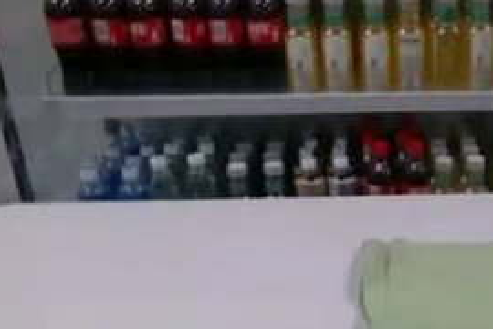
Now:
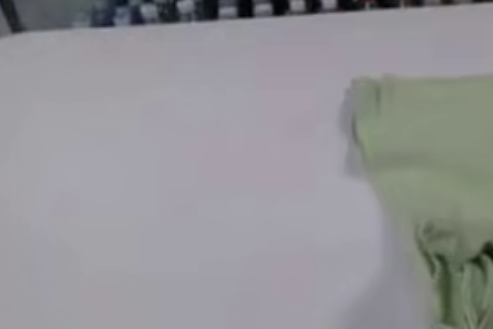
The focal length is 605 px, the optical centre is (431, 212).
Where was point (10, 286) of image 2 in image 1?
out of view
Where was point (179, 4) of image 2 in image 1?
[190, 157]
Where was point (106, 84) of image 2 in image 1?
[86, 271]
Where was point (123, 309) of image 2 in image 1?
out of view
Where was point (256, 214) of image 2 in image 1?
out of view
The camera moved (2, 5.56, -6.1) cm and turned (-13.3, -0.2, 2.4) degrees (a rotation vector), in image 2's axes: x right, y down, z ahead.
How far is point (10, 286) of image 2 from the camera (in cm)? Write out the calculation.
Match in image 1: out of view, so can't triangulate
Depth by eye ≈ 31.0 cm
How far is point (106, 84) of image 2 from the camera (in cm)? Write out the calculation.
Match in image 1: (86, 271)
Lens distortion: small
Without the rotation = (86, 271) rotated by (13.3, 0.2, -2.4) degrees = (88, 144)
Disparity in y = 144 - 84 = 60 px
Pixels from centre = 144 - 212 = -68 px
Depth = (focal length · move down - pixels from centre · move ahead) / disparity = (605 · 5.56 - (-68) · (-6.1)) / 60 = (3363.8 - 414.8) / 60 = 2949 / 60 = 49.1 cm
